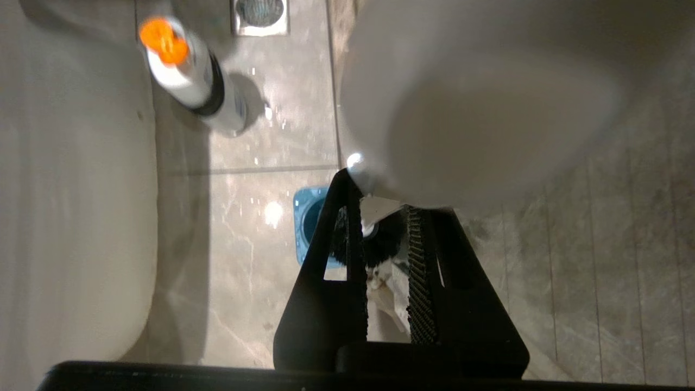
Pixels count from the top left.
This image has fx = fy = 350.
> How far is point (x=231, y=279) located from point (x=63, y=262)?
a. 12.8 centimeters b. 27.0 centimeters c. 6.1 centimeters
b. 27.0 centimeters
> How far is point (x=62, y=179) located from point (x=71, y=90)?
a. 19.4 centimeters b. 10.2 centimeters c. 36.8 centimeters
b. 10.2 centimeters
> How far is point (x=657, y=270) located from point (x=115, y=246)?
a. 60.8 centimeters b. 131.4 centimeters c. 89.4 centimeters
c. 89.4 centimeters
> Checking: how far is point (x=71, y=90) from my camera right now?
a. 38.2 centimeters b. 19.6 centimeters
a. 38.2 centimeters
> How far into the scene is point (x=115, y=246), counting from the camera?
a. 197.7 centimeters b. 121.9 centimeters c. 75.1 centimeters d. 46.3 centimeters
d. 46.3 centimeters
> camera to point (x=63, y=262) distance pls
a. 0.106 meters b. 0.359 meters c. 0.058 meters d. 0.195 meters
b. 0.359 meters
